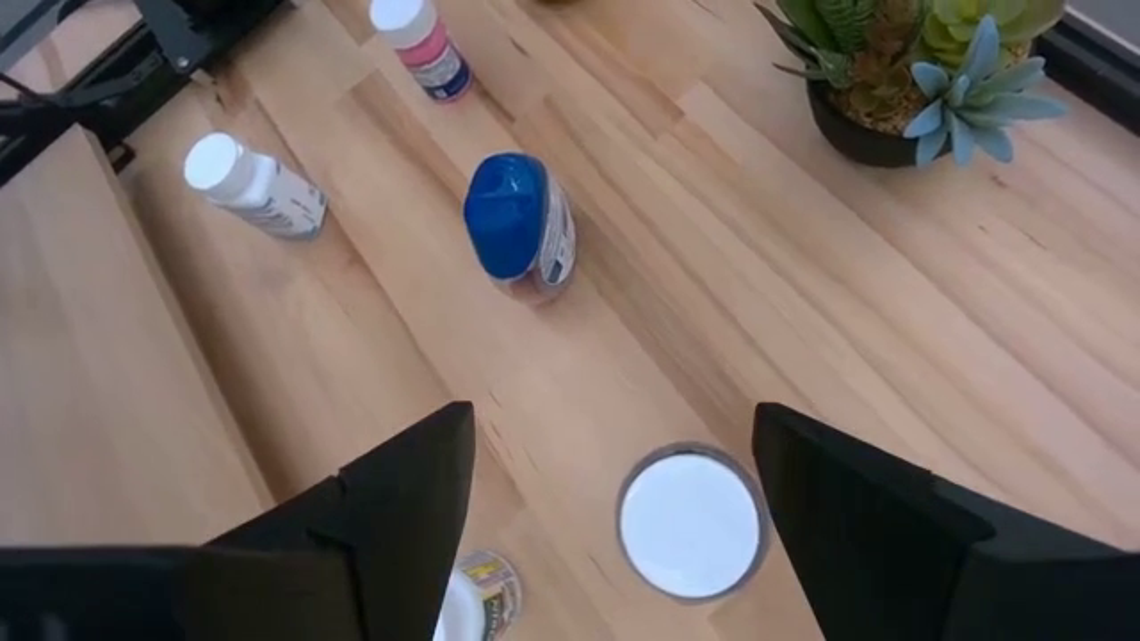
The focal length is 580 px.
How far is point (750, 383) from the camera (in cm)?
32.9
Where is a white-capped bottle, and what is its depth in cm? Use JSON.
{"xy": [692, 524], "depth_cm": 20.9}
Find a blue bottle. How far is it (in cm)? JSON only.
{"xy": [517, 218], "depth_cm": 28.8}
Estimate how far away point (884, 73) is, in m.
0.265
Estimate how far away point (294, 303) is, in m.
0.419
